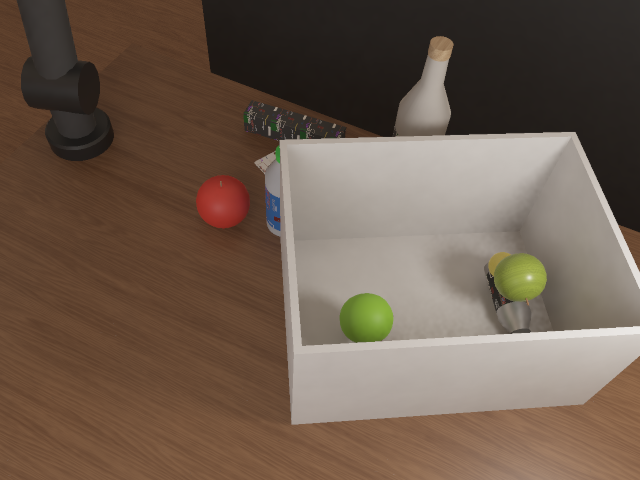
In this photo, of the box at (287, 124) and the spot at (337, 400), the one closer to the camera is the spot at (337, 400).
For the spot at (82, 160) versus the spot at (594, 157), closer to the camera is the spot at (82, 160).
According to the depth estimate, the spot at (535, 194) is 90.9 centimeters from the camera.
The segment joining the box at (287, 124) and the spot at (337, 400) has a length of 51.2 centimeters.
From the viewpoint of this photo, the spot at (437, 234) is 97.4 centimeters away.
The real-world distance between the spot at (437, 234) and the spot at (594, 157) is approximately 50.0 centimeters.
